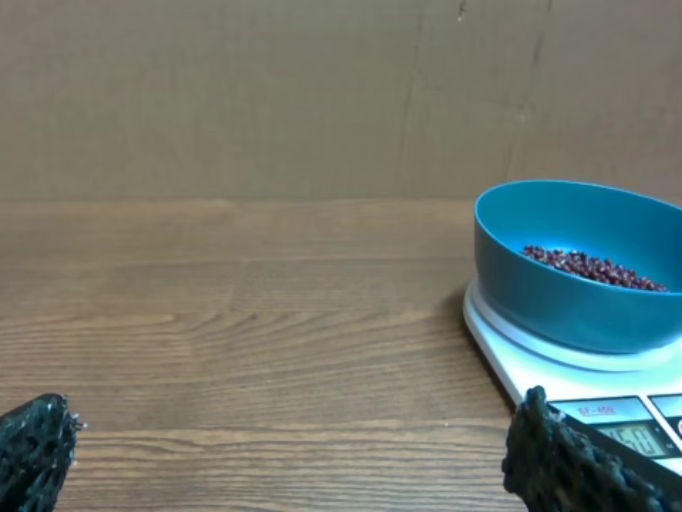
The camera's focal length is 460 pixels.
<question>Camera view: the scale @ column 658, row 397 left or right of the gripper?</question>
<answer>Right.</answer>
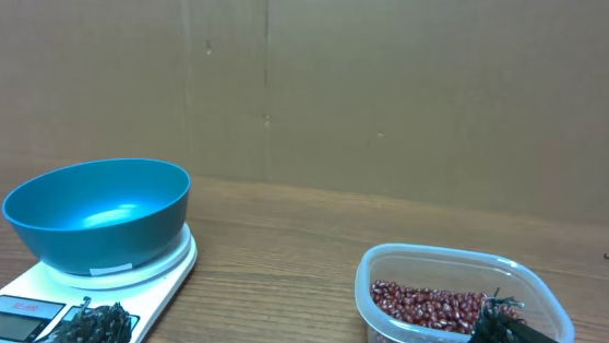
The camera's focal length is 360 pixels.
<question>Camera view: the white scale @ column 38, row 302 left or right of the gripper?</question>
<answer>Left.</answer>
